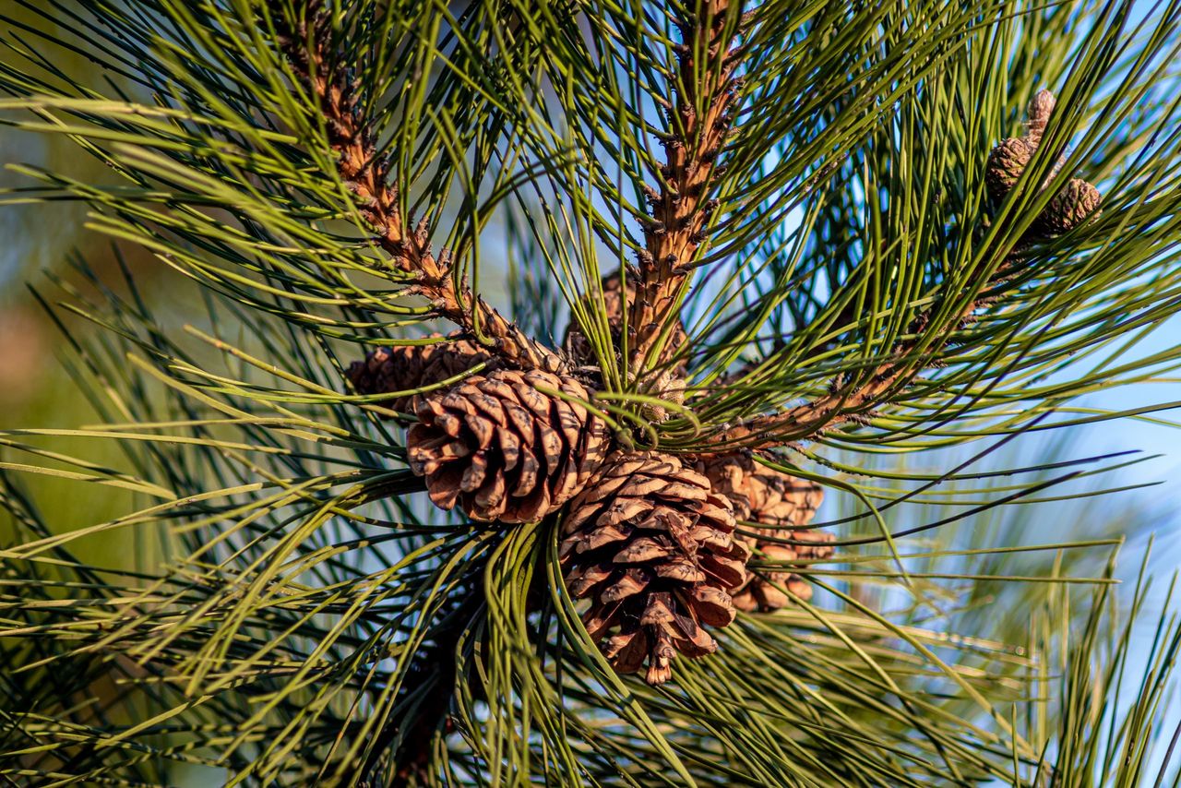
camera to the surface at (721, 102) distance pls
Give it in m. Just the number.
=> 0.401
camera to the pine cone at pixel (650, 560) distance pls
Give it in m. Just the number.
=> 0.401
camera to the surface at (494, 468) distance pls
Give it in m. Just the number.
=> 0.400
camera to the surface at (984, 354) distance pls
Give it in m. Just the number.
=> 0.421
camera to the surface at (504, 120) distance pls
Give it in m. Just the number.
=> 0.402
